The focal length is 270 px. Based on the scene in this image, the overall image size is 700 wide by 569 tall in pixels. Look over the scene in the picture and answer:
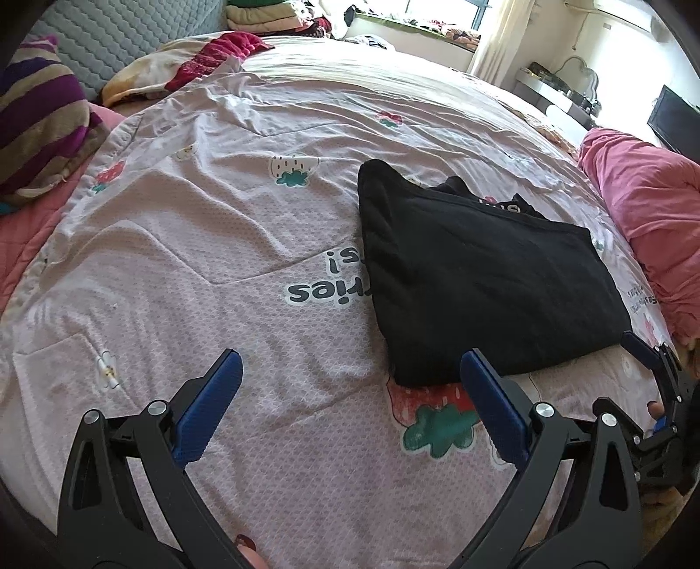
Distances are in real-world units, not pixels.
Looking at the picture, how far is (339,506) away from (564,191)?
0.689 m

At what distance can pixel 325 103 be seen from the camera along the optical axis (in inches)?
16.31

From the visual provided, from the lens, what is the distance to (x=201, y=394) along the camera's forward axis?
7.5 cm

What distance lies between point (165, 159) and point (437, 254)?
1.047 ft

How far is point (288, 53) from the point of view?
28.87 inches

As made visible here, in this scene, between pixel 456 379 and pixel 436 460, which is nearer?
pixel 436 460

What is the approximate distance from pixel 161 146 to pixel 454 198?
40.6 centimetres

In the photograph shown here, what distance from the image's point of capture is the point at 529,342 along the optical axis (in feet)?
0.649

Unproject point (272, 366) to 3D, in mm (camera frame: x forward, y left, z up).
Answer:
(167, 51, -58)

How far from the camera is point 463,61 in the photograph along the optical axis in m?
1.948

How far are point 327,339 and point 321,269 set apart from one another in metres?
0.064

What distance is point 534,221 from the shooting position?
32.3 cm

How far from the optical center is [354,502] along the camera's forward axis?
123mm

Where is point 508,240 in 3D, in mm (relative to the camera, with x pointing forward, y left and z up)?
(274, -186, 45)

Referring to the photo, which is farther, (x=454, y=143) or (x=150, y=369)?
(x=454, y=143)

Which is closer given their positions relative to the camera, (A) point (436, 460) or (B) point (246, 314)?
(A) point (436, 460)

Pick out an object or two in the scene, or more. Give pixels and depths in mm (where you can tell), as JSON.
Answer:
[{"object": "pink blanket", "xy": [647, 218]}, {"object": "pink strawberry-print bedspread", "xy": [197, 244], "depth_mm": 215}, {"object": "black garment", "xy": [481, 272], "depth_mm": 226}]

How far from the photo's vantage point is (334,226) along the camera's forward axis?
0.831 ft
